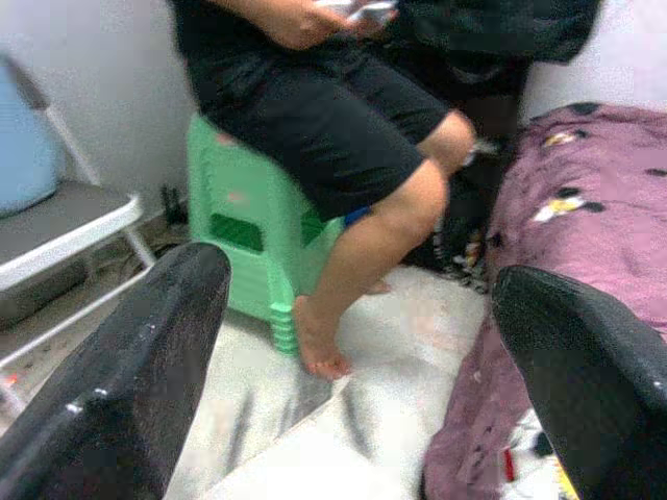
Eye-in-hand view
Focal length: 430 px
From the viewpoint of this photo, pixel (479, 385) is 80.4 centimetres away.
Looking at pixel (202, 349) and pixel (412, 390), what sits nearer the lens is pixel (202, 349).
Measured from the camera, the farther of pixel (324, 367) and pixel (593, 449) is pixel (324, 367).
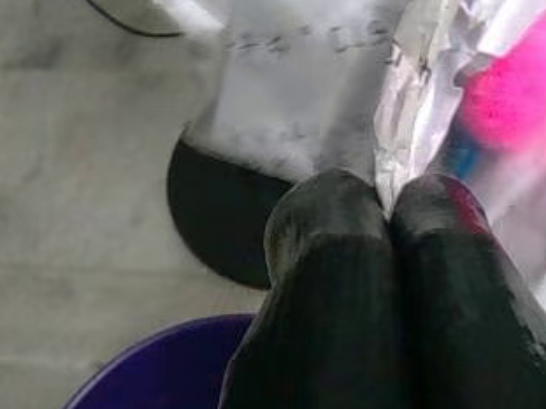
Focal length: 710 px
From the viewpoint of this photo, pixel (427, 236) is 7.7 centimetres away.
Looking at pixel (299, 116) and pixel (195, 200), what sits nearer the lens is pixel (299, 116).
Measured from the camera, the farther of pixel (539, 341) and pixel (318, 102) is pixel (318, 102).
